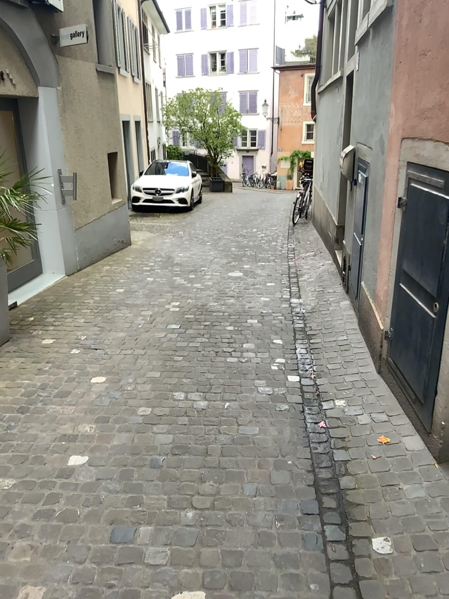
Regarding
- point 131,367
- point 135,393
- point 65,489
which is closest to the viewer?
point 65,489

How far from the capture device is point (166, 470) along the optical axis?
246cm

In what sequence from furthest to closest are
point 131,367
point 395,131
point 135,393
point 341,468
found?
point 131,367 > point 135,393 > point 395,131 > point 341,468

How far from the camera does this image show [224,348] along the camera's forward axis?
12.9 ft

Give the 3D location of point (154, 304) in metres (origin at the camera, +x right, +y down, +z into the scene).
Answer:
(-0.69, 0.11, 4.95)

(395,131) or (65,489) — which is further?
(395,131)

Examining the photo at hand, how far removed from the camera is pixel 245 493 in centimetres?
229

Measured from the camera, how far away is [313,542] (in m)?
2.00

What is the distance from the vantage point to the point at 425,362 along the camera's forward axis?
2.52m

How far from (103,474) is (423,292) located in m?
1.83

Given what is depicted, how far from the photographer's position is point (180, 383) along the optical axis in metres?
3.38

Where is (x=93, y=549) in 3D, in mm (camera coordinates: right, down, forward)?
(-511, 1009, 1962)

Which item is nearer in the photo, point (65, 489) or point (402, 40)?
point (65, 489)

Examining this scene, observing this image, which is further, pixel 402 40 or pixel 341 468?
pixel 402 40

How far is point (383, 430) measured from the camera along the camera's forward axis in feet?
8.93

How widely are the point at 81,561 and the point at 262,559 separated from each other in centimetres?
69

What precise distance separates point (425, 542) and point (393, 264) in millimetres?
1620

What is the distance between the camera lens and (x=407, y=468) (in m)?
2.40

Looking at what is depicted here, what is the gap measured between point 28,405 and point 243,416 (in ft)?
4.36

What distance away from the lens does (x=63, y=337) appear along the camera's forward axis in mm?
4160

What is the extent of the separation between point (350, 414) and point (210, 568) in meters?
1.37

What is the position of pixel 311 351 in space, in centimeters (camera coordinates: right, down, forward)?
(68, 45, 387)

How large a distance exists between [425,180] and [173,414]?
1.91 metres
